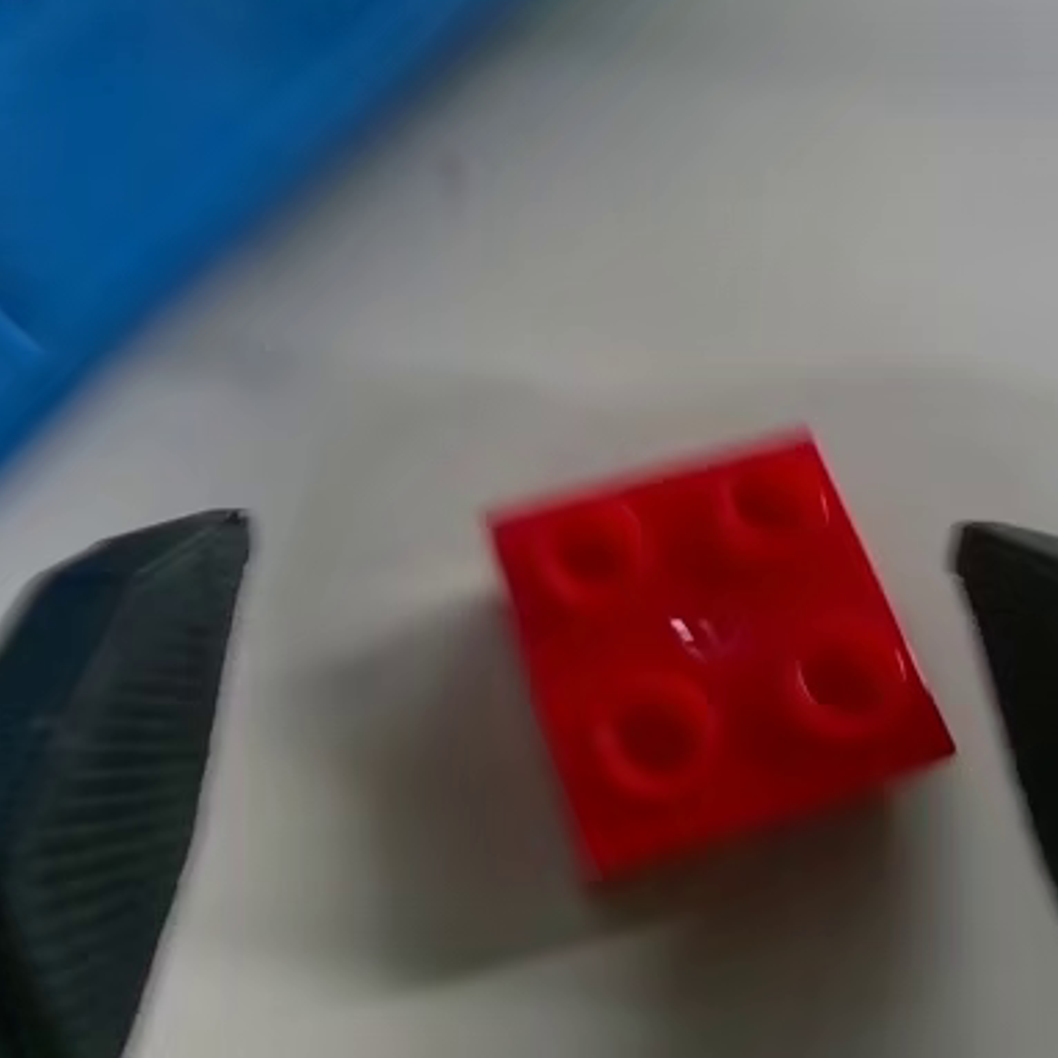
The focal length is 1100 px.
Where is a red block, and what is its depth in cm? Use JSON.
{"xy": [711, 642], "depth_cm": 9.8}
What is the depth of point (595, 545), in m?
0.102
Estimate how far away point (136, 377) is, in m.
0.136
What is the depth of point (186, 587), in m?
0.087
